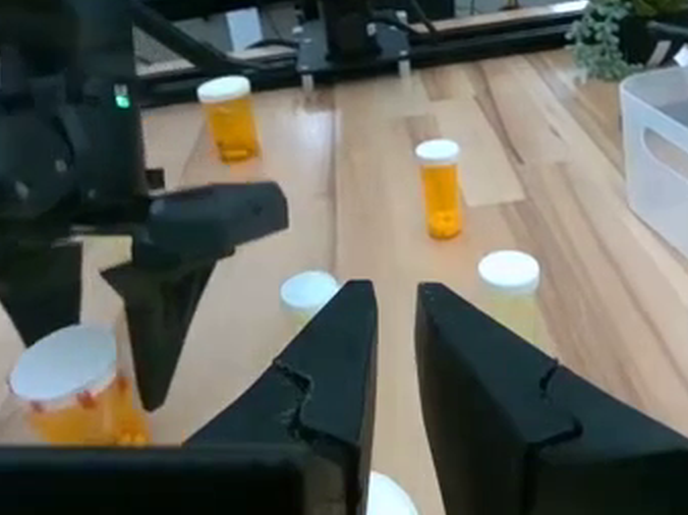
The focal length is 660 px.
Projected onto the approach axis, the distance from the fingertips to the white cap near [509, 267] comes to 0.168 m.
Compared with the fingertips, the white cap near [509, 267] sits off to the side by 0.062 m right.
